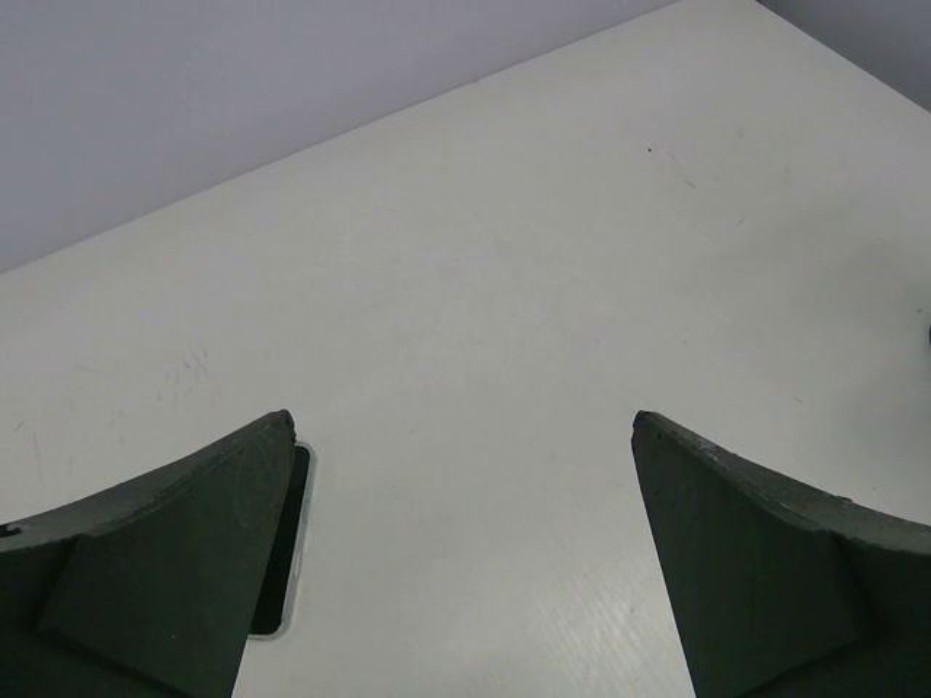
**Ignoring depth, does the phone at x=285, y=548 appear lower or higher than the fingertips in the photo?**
The phone at x=285, y=548 is lower in the photo.

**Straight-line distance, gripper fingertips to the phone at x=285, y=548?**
It measures 13.7 inches.

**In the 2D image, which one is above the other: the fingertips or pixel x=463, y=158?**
In the 2D image, pixel x=463, y=158 is above the fingertips.

